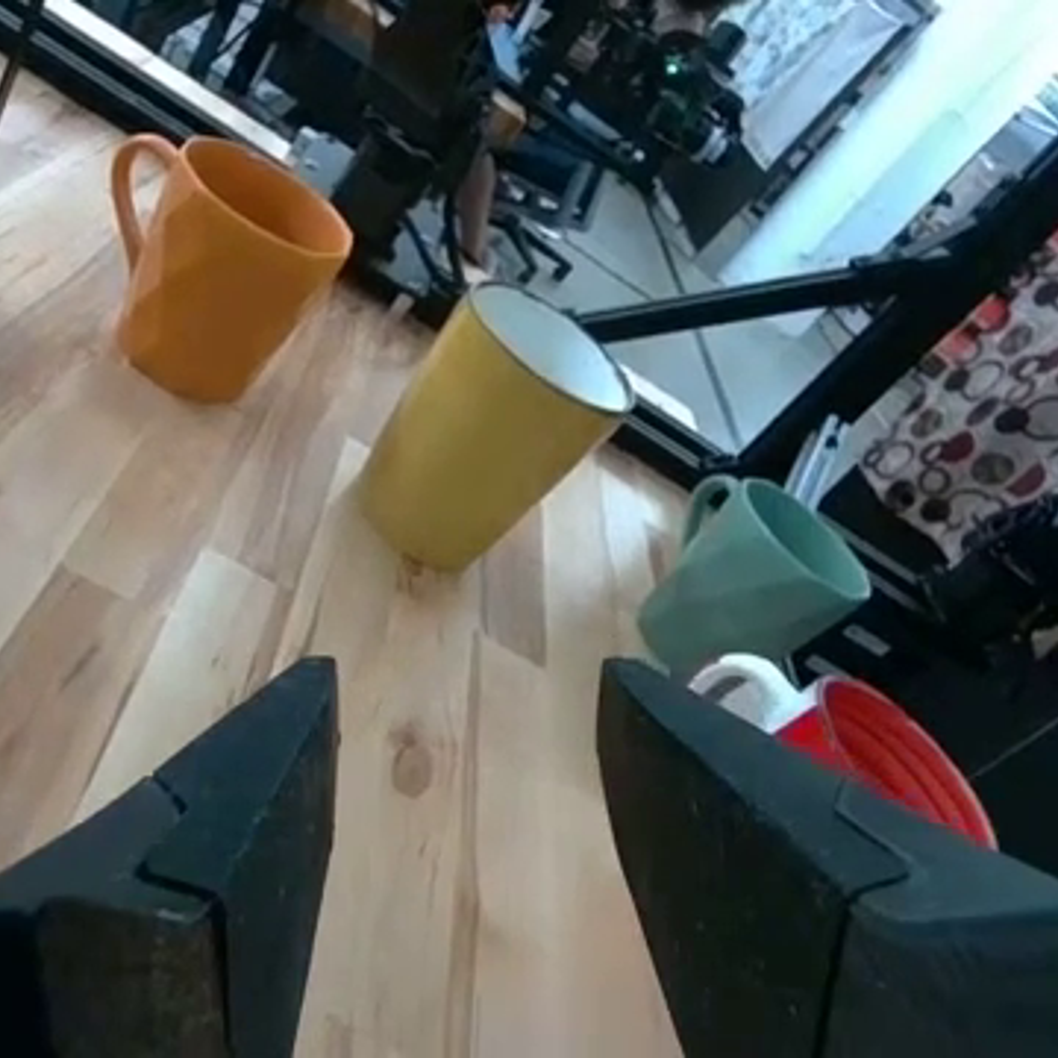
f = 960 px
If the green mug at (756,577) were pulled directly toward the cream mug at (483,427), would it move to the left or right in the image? Left
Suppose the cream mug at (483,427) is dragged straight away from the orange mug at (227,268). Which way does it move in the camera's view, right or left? Right
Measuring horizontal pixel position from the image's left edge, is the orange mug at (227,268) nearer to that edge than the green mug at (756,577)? Yes
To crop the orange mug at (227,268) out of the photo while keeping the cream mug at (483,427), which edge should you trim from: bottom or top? Top
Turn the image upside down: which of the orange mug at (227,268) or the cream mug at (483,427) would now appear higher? The cream mug
